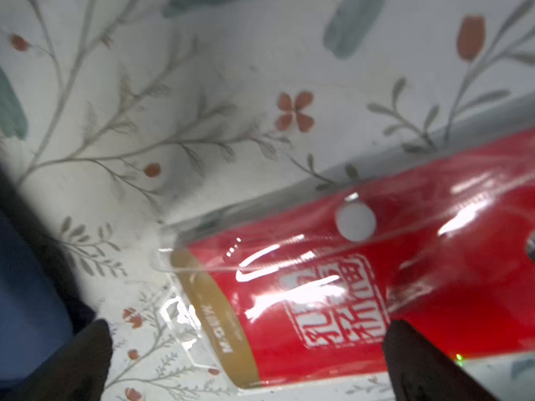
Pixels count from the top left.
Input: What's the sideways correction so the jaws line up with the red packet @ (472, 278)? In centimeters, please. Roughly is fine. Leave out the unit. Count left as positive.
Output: -8
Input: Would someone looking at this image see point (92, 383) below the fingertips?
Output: yes
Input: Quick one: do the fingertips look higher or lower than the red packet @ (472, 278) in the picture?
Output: lower
